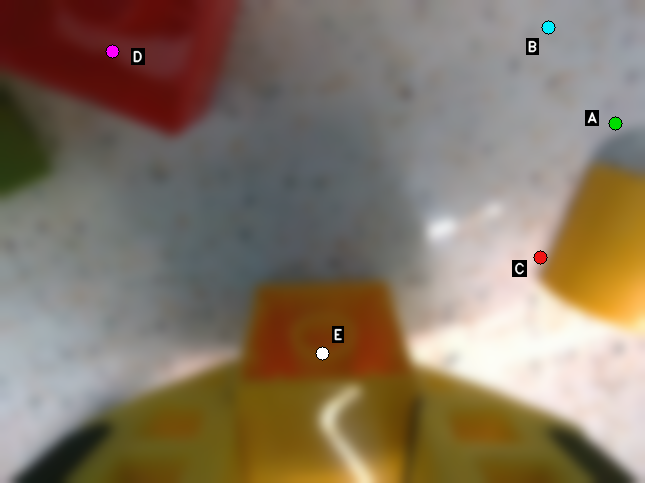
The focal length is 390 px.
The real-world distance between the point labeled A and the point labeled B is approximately 0.026 m.
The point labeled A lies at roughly 0.083 m from the camera.
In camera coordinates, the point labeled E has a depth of 0.079 m.
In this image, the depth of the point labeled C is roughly 0.096 m.
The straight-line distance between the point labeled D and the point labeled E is 0.062 m.
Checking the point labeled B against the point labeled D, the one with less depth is the point labeled D.
